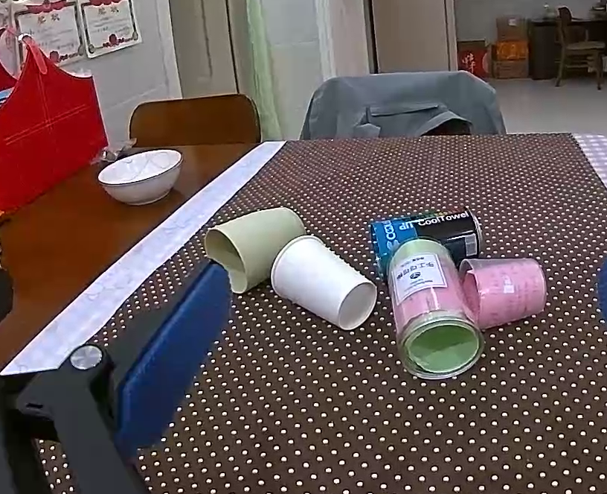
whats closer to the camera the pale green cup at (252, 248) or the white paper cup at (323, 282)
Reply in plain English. Between the pale green cup at (252, 248) and the white paper cup at (323, 282), the lens is nearest to the white paper cup.
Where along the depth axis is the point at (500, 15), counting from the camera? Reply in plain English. As far as I can tell, the point at (500, 15) is 4207 mm from the camera.
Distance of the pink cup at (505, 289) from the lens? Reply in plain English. From where the picture was taken, the pink cup at (505, 289) is about 369 mm away.
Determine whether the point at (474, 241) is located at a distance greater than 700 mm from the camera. Nope.
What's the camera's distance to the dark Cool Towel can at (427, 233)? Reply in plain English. As far as I can tell, the dark Cool Towel can at (427, 233) is 462 mm from the camera.
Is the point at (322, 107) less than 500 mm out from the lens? Nope.
